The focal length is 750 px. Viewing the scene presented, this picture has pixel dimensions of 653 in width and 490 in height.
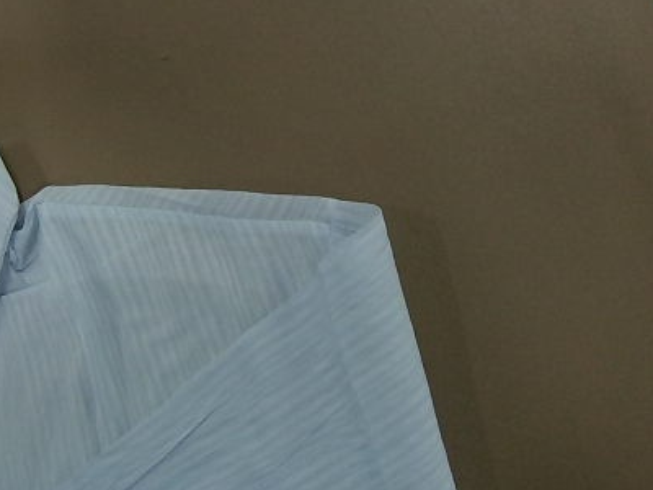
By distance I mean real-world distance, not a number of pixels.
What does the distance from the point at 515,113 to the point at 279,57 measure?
0.106 meters

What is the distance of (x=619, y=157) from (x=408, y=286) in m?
0.098

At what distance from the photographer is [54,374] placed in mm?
356

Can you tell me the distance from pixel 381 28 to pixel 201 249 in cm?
12.7

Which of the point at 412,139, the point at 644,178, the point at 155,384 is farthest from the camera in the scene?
the point at 155,384

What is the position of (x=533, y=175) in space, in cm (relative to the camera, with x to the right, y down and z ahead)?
(8.3, -2.8, 31.0)

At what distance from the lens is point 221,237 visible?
0.339 metres

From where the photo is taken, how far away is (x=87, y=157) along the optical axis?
35.8 cm

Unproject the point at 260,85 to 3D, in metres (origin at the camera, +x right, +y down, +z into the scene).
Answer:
(-0.030, -0.073, 0.339)

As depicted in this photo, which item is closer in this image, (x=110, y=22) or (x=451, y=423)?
(x=451, y=423)

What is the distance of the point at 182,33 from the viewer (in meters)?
0.348

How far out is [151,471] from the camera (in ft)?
1.122

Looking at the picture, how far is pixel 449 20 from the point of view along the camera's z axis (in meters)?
0.320

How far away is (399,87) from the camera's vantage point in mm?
324

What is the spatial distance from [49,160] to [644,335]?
0.903 feet

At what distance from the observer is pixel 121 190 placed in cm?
35.3

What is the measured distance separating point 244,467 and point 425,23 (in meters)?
0.207

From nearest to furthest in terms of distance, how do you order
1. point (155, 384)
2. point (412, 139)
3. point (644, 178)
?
1. point (644, 178)
2. point (412, 139)
3. point (155, 384)

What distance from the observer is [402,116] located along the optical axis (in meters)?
0.323

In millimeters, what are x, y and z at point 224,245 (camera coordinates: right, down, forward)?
(-46, 0, 339)

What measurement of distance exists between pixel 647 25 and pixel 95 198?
252 millimetres

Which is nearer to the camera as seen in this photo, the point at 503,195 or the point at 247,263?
the point at 503,195

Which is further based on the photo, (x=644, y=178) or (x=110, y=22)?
(x=110, y=22)
